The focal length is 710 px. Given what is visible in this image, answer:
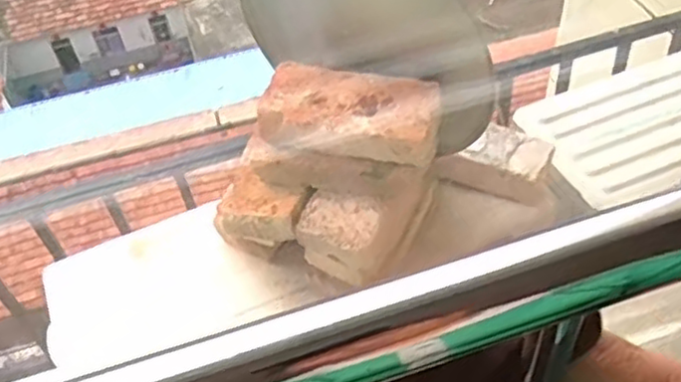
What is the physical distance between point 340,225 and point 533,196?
37.6 cm

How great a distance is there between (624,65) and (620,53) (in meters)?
0.027

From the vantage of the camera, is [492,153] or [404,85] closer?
[404,85]

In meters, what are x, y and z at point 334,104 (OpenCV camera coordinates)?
(-0.009, -0.114, 0.941)

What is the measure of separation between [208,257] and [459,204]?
0.424 metres

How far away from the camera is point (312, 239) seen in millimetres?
979

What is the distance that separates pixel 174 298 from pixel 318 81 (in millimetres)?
439

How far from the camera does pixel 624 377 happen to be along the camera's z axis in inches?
15.21

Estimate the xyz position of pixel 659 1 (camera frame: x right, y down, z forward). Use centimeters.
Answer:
(98.7, -58.7, 219.3)

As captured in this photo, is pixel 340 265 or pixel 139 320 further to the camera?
pixel 139 320

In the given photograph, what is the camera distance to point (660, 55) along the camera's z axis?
1509 mm

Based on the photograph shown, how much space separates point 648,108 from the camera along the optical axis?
51.97 inches

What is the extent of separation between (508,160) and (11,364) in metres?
1.113

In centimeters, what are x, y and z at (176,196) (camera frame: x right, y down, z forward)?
(-31.1, 1.0, 134.7)

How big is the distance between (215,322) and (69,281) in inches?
9.42

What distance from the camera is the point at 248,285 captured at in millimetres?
1160

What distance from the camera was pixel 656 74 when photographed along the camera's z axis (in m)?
1.466

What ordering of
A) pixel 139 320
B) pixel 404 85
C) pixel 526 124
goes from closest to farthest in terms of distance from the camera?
pixel 404 85, pixel 139 320, pixel 526 124

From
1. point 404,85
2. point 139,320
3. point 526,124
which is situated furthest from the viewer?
point 526,124

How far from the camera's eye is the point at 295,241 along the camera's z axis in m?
1.027

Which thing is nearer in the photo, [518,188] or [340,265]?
[340,265]

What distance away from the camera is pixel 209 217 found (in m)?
1.155

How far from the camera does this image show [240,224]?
988 millimetres
